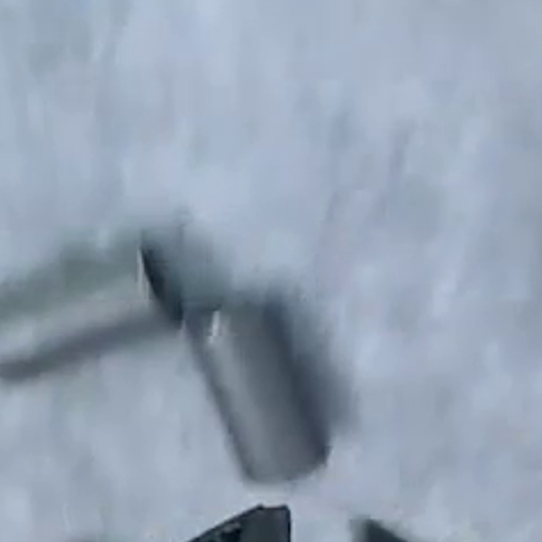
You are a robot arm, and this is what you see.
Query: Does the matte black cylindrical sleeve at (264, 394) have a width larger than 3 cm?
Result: nope
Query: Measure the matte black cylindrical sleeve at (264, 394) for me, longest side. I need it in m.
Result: 0.034 m
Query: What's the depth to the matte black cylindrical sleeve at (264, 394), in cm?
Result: 18.7 cm
